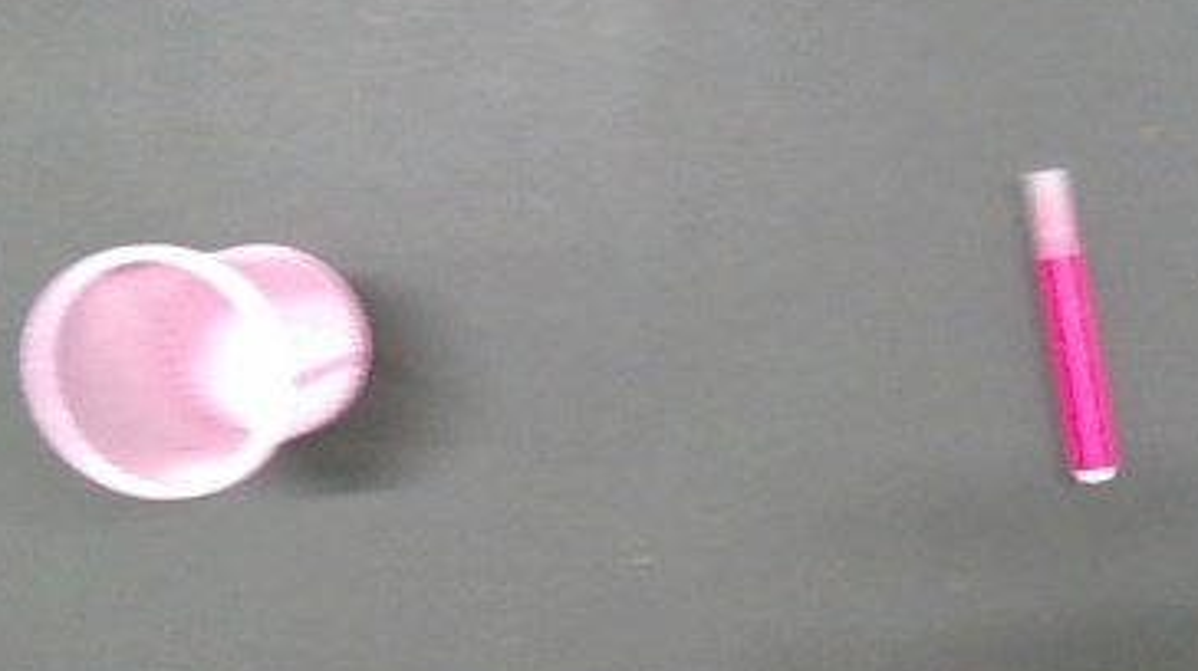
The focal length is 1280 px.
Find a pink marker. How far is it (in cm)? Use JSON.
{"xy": [1051, 212], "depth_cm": 52.7}
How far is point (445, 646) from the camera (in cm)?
56.9
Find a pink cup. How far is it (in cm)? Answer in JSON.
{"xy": [172, 366], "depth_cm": 52.7}
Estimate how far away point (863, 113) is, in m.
0.52
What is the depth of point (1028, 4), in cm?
51.5
